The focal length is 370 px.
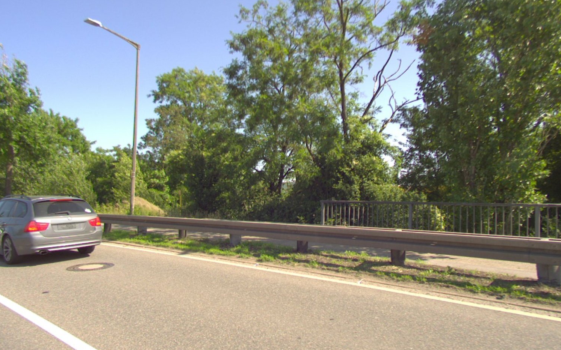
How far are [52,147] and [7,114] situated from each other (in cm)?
307

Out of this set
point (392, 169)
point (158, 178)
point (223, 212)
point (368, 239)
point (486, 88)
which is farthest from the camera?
point (158, 178)

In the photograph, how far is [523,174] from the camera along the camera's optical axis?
802cm

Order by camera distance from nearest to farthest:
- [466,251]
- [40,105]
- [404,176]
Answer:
[466,251]
[404,176]
[40,105]

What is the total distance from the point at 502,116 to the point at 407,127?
9.77 meters

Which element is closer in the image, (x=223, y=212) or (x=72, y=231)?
(x=72, y=231)

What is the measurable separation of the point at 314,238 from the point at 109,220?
13.0 feet

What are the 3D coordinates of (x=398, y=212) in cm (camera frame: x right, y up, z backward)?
(301, -93, -967)

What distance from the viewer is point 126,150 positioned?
1227 inches

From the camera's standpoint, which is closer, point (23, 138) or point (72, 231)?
point (72, 231)

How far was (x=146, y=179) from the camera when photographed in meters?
28.1

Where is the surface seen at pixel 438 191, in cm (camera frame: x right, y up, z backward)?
(649, -67, -1559)

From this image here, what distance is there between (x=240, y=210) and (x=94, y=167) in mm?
29351

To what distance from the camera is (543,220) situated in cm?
736

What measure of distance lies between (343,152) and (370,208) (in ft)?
5.84

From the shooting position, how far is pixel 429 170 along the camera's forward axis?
15.4m

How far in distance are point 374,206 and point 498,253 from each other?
4.62 m

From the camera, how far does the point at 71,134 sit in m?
43.9

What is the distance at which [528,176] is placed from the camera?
25.5 ft

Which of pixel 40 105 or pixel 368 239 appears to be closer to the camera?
pixel 368 239

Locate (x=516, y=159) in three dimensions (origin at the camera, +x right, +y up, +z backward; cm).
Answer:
(520, 33, -843)

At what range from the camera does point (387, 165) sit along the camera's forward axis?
11.5m

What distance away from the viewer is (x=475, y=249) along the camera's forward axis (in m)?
5.21
